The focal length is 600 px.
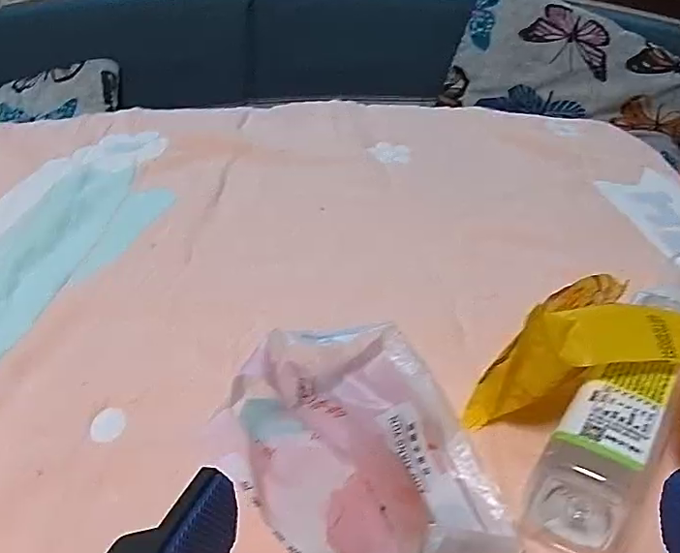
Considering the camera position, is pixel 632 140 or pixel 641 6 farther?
pixel 641 6

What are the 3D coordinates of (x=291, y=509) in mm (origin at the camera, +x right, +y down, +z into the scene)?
(-18, 75, 184)

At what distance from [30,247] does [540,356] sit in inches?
14.09

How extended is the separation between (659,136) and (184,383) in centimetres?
122.8

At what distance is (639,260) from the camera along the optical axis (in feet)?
1.30

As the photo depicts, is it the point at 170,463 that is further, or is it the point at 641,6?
the point at 641,6

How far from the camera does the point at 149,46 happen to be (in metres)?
1.26

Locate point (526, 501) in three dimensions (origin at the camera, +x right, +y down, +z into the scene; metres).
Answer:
(0.073, 0.091, 0.220)

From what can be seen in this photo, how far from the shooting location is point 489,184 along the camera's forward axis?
482mm

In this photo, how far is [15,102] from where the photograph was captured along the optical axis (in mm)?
1182

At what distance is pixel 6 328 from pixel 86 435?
0.371 ft

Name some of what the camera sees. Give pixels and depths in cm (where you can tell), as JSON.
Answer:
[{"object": "clear bottle", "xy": [602, 460]}, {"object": "blue sofa", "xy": [253, 44], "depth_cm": 126.1}, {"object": "yellow wrapper", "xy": [592, 344], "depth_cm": 21.5}, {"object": "crumpled pink-and-clear bag", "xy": [369, 479]}]

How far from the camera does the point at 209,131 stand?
55.5 cm

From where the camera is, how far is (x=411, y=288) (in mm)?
360

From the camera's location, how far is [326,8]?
1228 millimetres

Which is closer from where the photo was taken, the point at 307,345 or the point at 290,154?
the point at 307,345

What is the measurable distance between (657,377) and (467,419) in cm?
9.2

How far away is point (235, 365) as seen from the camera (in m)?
0.30
